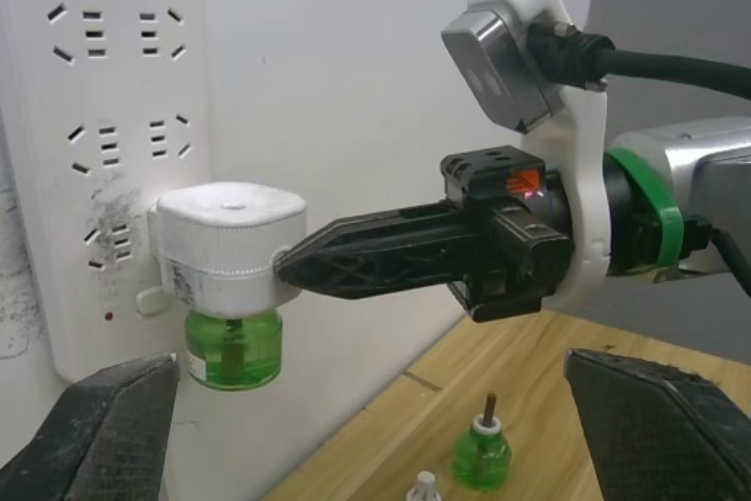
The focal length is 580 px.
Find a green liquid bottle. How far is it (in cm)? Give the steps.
Position in the image: (233, 347)
Endpoints: (188, 350), (281, 350)
Size in the image = 281 − 188 = 93 px
Real size ≈ 3.6 cm
Depth = focal length × real size / size in the image = 580 × 3.6 / 93 = 22.5 cm
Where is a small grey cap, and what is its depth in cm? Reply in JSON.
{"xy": [424, 500], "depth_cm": 39.1}
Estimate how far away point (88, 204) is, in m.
0.218
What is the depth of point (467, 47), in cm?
17.6
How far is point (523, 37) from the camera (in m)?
0.170
